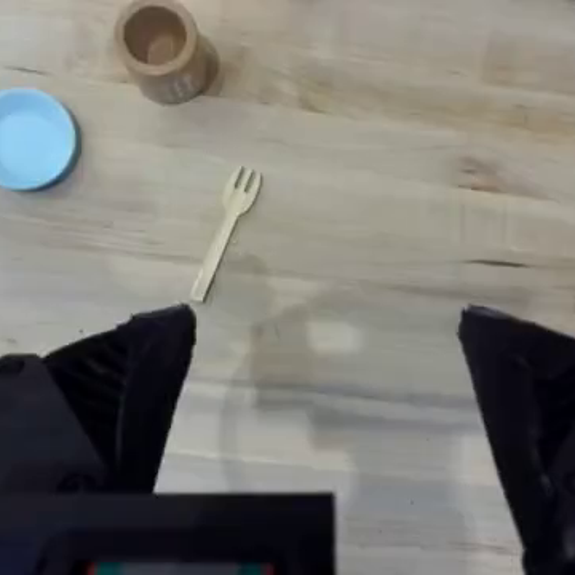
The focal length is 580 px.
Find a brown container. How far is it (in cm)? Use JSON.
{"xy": [163, 47], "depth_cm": 45.1}
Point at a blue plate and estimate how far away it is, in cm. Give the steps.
Pixel: (21, 138)
Edges: (23, 88), (23, 189)
Span in the image = 189 − 88 = 101 px
Real span ≈ 7.8 cm
Distance from the camera = focal length × real span ÷ span in the image = 580 × 7.8 ÷ 101 = 44.8 cm
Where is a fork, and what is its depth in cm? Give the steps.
Pixel: (241, 190)
Edges: (190, 293), (252, 169)
Span in the image = √((252 − 190)² + (293 − 169)²) = 139 px
Real span ≈ 11.0 cm
Distance from the camera = focal length × real span ÷ span in the image = 580 × 11.0 ÷ 139 = 45.9 cm
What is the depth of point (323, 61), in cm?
48.0
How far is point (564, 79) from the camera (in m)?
0.495
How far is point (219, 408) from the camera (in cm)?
45.6
